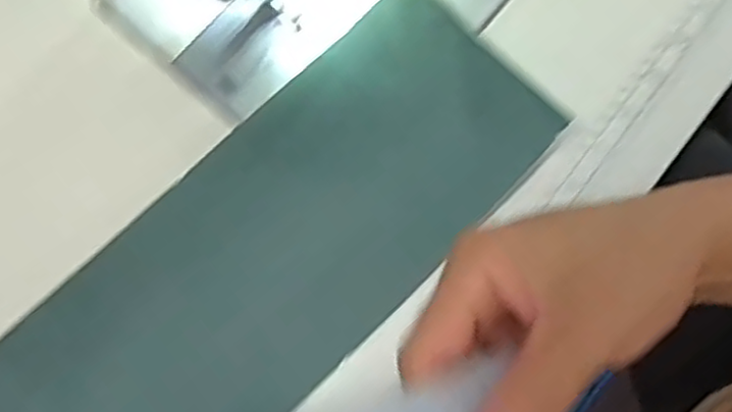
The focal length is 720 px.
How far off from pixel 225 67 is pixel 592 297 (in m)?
0.234

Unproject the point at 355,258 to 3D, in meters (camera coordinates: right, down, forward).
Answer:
(-0.004, 0.025, 0.378)

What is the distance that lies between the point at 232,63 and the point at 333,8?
62 millimetres

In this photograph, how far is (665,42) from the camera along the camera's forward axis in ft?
1.216

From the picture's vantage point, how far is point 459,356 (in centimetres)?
25.2

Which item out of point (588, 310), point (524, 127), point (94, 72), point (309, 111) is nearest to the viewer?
point (588, 310)

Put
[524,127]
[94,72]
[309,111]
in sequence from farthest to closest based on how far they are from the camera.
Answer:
1. [94,72]
2. [309,111]
3. [524,127]

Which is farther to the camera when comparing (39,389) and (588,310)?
(39,389)

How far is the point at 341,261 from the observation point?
379mm

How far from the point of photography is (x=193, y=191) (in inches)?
14.93

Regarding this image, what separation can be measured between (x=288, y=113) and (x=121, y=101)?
0.698ft

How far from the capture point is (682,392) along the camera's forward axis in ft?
1.919

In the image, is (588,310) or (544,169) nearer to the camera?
(588,310)

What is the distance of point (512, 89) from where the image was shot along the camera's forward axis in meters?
0.345

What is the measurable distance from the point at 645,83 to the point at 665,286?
0.476 feet

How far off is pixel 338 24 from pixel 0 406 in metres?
0.244

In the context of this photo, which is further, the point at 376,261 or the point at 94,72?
the point at 94,72

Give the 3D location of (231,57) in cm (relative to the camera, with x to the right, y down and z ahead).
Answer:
(-7.2, -8.2, 38.8)

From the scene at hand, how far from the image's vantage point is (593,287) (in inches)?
9.81

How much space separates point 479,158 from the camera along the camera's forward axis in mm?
359

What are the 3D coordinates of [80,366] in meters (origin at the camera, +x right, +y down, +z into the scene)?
(-0.135, 0.074, 0.366)

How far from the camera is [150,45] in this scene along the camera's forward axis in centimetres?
39.4

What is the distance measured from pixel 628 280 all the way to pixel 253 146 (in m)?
0.208
